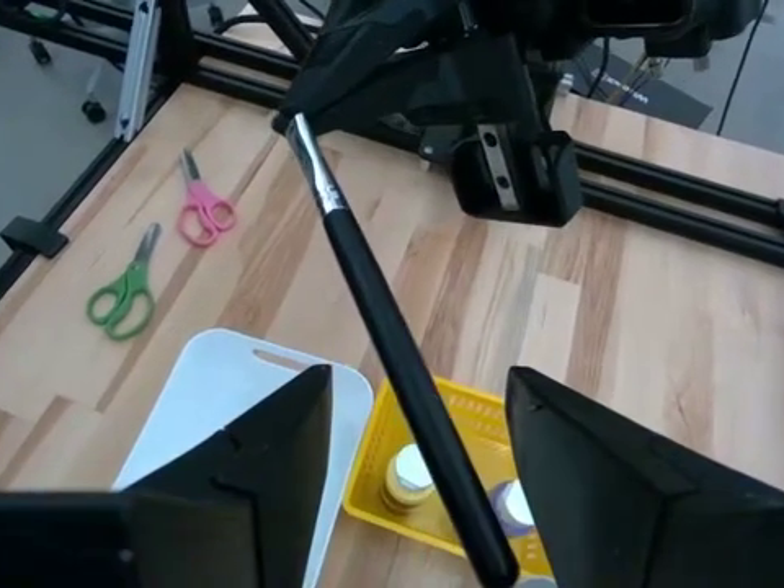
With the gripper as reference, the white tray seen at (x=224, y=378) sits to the left.
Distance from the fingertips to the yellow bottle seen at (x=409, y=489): twenty-four centimetres.
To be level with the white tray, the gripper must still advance twenty-eight centimetres.
